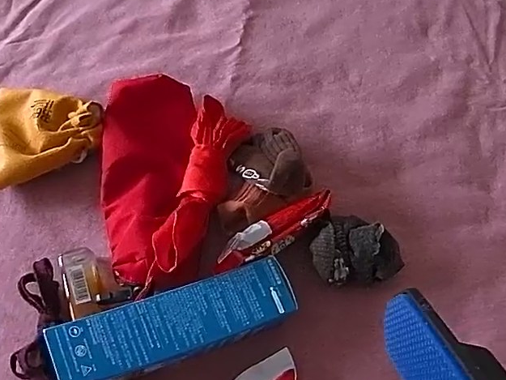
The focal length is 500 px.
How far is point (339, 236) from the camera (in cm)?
36.0
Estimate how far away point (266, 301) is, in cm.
33.7
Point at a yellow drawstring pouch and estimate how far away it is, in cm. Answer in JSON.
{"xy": [28, 139], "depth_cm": 44.7}
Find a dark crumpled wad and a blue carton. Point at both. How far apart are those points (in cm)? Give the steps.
Dark crumpled wad: pixel (356, 253), depth ~ 35.2 cm
Blue carton: pixel (170, 330), depth ~ 32.0 cm
Gap in the image plane ~ 14.5 cm
Depth gap = 35.2 - 32.0 = 3.2 cm
Straight-line distance = sqrt(gap in the image plane**2 + depth gap**2) = sqrt(14.5**2 + 3.2**2) = 14.8 cm
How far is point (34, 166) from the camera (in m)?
0.422
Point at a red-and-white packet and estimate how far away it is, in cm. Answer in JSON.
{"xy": [275, 232], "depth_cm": 36.5}
